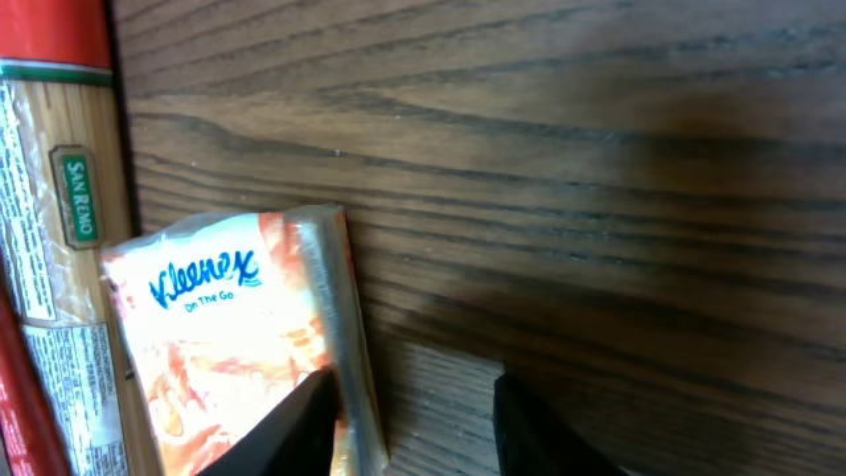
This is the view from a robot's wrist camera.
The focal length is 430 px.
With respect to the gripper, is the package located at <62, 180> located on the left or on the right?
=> left
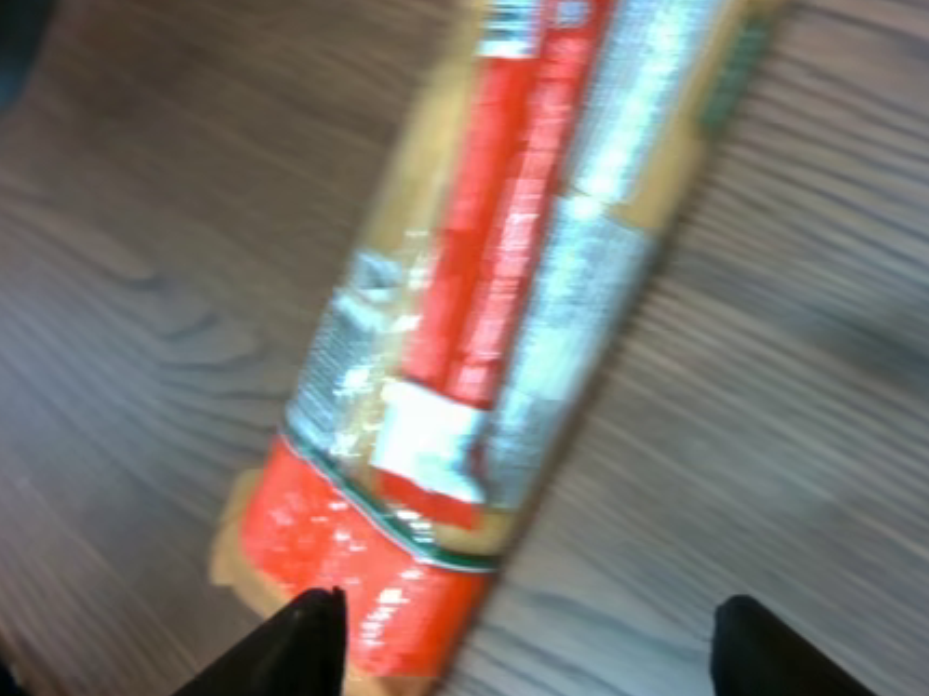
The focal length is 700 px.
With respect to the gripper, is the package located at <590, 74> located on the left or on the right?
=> right
